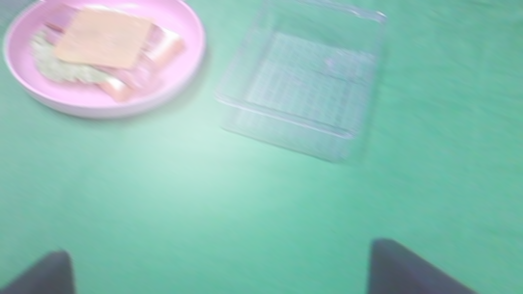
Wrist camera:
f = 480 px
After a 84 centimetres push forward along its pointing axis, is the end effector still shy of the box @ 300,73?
no

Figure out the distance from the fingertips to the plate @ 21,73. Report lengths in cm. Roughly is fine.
42

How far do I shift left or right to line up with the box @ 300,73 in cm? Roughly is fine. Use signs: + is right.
+10

